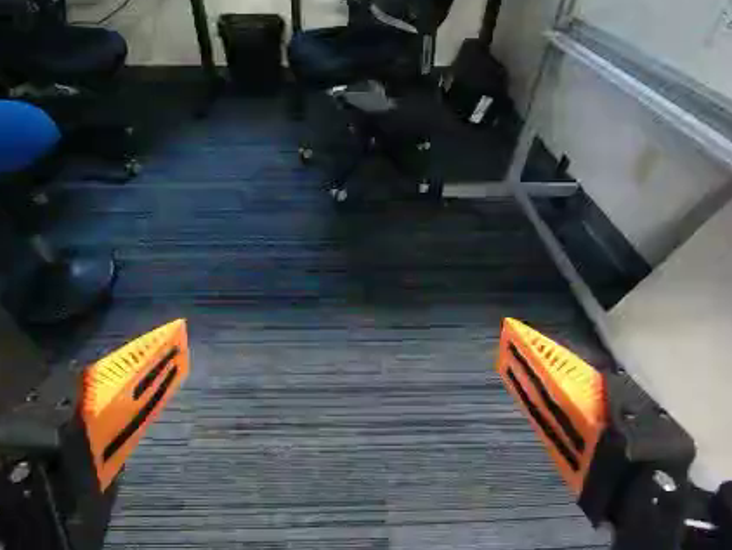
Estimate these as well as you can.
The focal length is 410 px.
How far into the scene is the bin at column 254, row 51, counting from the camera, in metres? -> 2.203 m
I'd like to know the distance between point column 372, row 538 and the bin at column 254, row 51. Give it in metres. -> 2.326 m
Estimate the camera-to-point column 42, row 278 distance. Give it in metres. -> 1.133 m
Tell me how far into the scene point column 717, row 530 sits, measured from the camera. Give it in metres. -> 0.111 m
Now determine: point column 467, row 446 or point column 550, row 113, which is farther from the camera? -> point column 550, row 113
